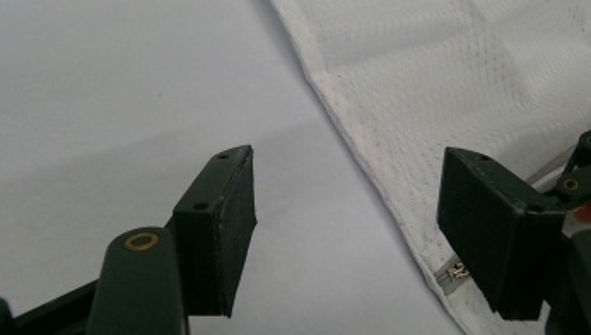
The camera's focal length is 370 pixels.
Query: Please report the distance between the lens and the point at <586, 265>.
Result: 60 mm.
Query: For the point at <514, 193> and the point at <187, 53>, whose distance to the camera is larger?
Result: The point at <187, 53>.
Query: Of the point at <328, 26> and the point at <41, 108>, which lies nearer to the camera?
Result: The point at <41, 108>.
Query: Find the distance between the point at <438, 123> and the camera.
Result: 196 mm.
